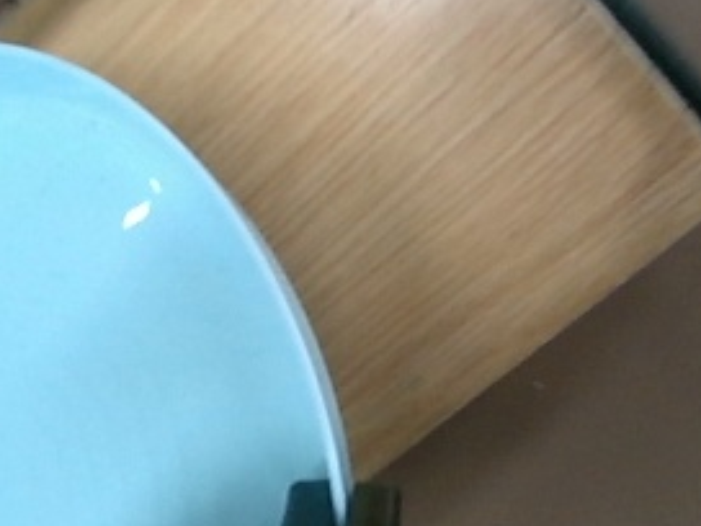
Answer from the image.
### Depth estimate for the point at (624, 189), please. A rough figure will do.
24 cm

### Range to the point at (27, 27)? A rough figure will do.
26 cm

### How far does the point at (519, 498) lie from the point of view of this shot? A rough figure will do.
45 cm

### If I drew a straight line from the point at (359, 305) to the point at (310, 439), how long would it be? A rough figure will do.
8 cm

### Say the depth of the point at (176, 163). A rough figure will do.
19 cm

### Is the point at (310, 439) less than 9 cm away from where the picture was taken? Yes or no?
no

